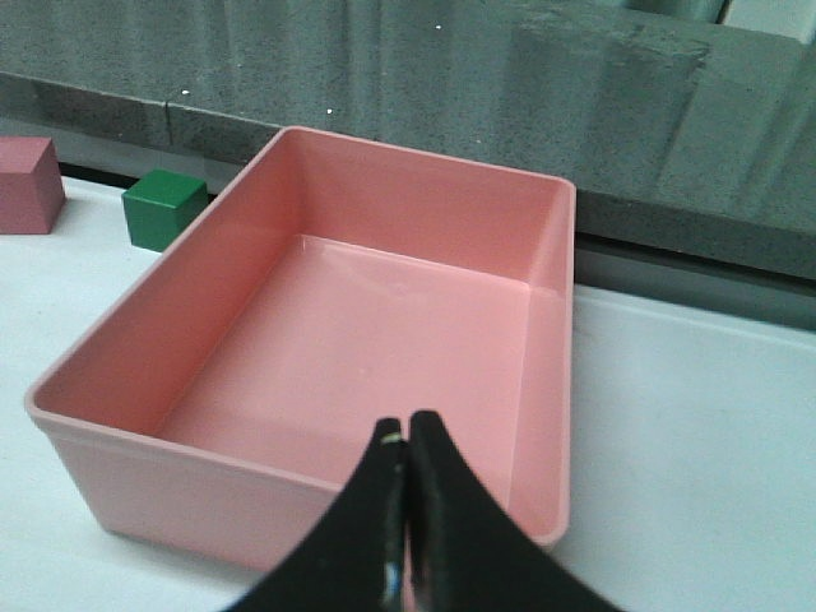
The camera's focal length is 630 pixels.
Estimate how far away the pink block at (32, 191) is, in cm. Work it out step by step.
Physical size ≈ 8.0 cm
Opposite edges: (32, 138), (32, 233)
Apparent size = 233 - 138 = 95 px
Distance = focal length × physical size / apparent size = 630 × 8.0 / 95 = 53.1 cm
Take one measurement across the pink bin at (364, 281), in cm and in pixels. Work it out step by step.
Physical size ≈ 25.2 cm
Opposite edges: (77, 343), (569, 354)
Apparent size = √((569 - 77)² + (354 - 343)²) = 492 px
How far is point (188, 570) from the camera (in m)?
0.328
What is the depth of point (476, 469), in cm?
39.1
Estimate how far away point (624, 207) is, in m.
0.506
